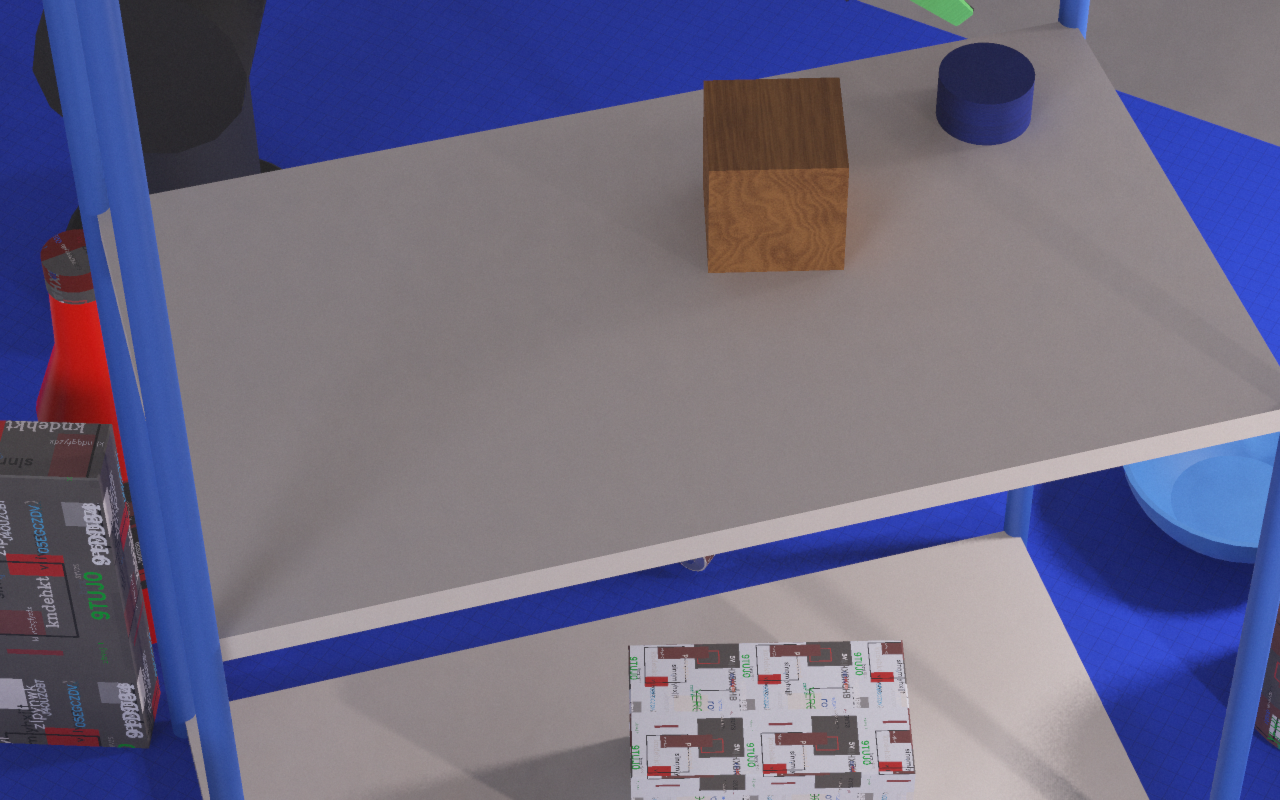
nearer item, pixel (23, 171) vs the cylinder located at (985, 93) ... the cylinder located at (985, 93)
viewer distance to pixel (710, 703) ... 4.7 ft
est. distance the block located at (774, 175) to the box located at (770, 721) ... 1.0 ft
